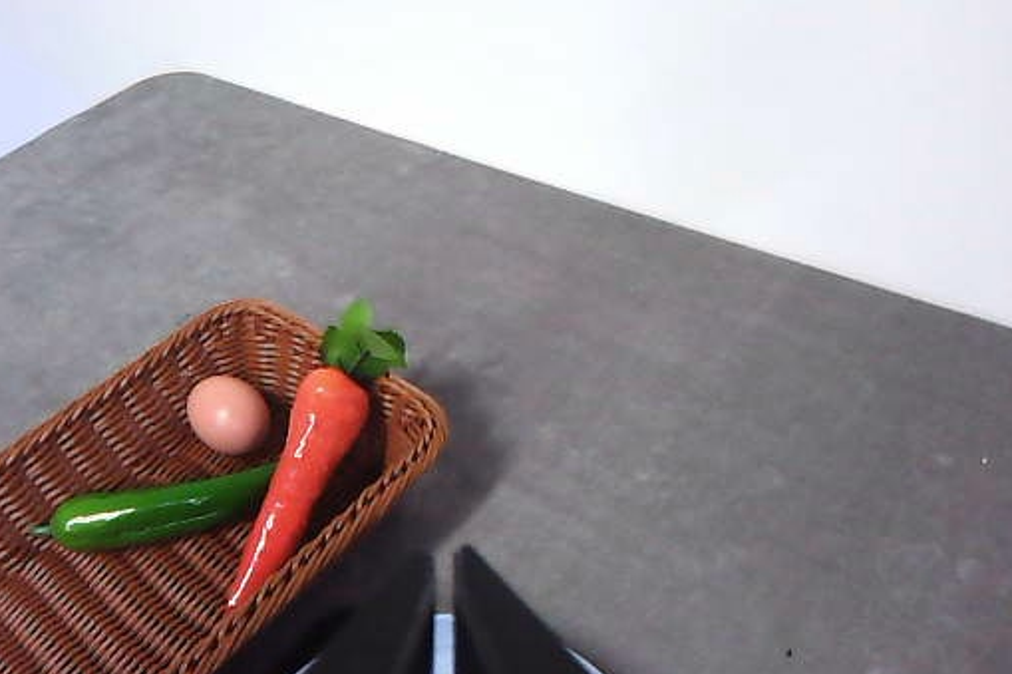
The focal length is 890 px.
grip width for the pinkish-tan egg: 0.05 meters.
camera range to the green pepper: 0.48 meters.
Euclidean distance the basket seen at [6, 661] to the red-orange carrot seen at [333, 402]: 0.21 meters.
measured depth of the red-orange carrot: 0.49 meters.
